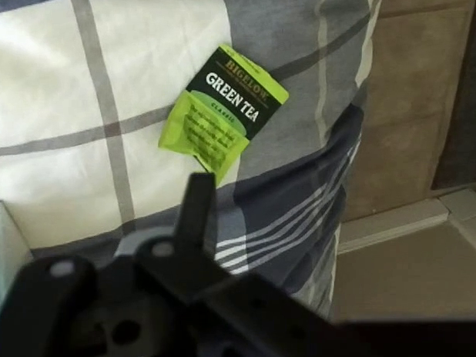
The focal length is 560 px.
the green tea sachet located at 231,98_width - 7cm
